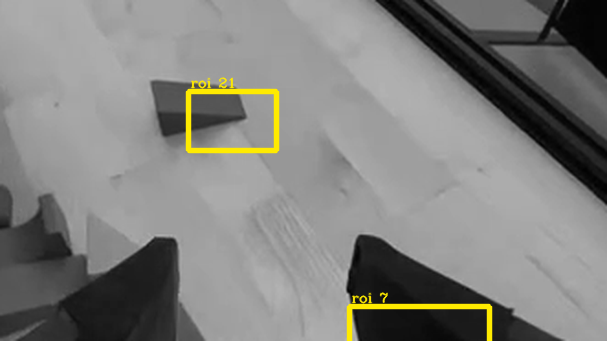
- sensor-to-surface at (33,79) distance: 42.5 centimetres
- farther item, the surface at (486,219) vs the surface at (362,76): the surface at (362,76)
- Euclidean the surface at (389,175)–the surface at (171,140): 14.4 centimetres
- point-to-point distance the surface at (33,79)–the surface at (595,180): 38.4 centimetres
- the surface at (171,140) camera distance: 39.4 centimetres
